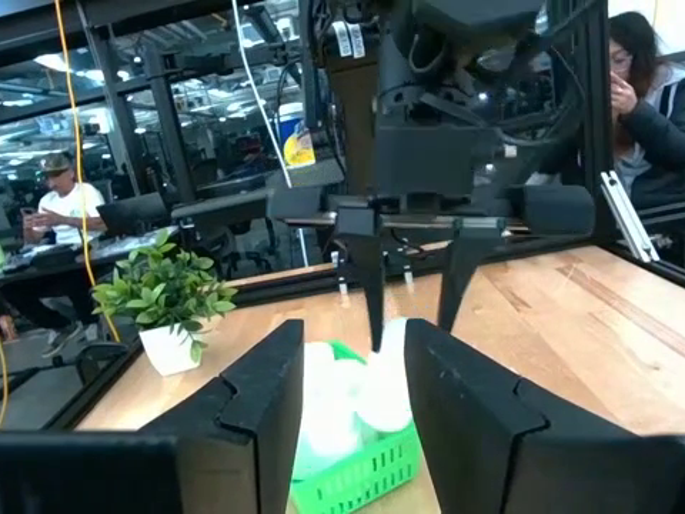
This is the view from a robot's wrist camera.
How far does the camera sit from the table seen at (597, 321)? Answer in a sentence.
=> The estimated depth of the table seen at (597, 321) from the camera is 0.522m.
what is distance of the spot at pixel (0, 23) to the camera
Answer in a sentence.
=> From the look of it, the spot at pixel (0, 23) is 3.033m from the camera.
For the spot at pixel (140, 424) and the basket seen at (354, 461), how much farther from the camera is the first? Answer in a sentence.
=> Behind the basket seen at (354, 461), at a greater camera distance, sits the spot at pixel (140, 424), by 0.179m.
